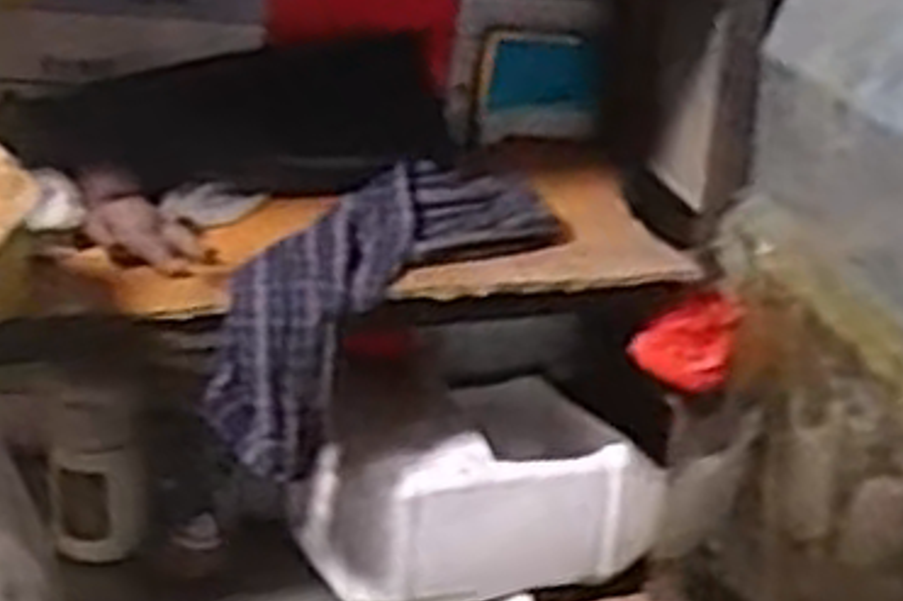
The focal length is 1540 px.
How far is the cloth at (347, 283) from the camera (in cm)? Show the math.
Opposite edges: (232, 458), (524, 182)
True span: about 27.5 cm
Apparent span = sqrt((524 - 232)^2 + (458 - 182)^2) = 402 px
Distance from the camera = focal length * true span / apparent span = 1540 * 27.5 / 402 = 105.3 cm
